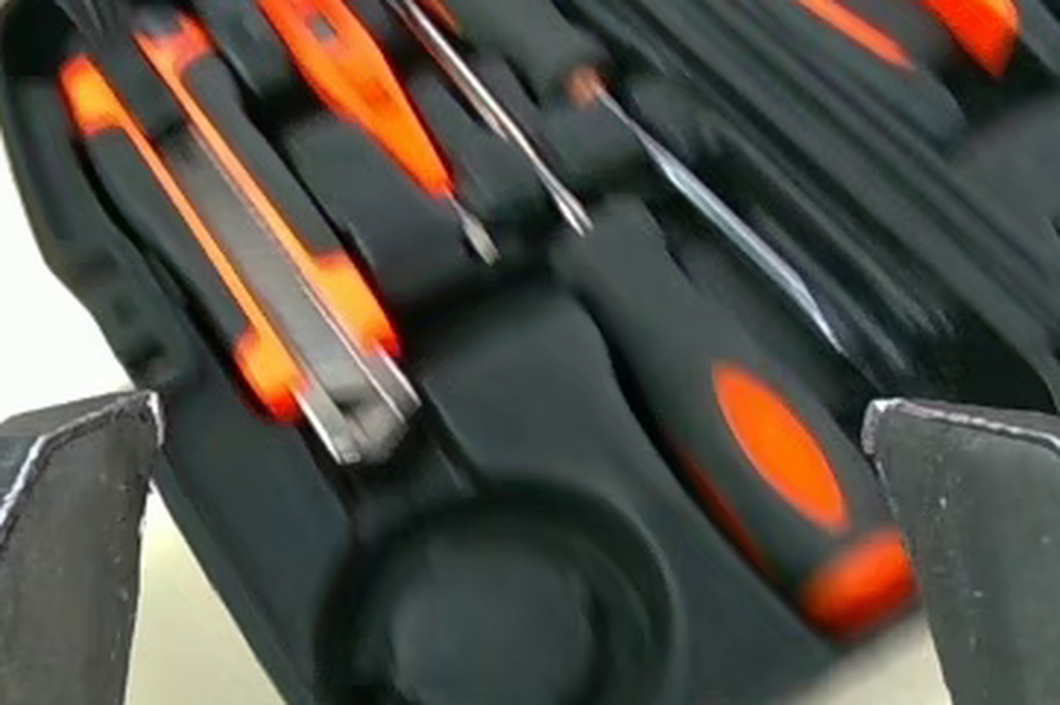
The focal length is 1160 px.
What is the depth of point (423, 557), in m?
0.191
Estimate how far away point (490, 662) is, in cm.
18.0
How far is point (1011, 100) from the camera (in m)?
0.232
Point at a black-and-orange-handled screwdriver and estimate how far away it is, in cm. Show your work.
Pixel: (203, 185)
Edges: (183, 286), (308, 205)
Span in pixels = √((308 - 183)² + (286 - 205)²) = 149 px
Physical span ≈ 2.9 cm
Depth = focal length × physical span / span in pixels = 1160 × 2.9 / 149 = 22.6 cm
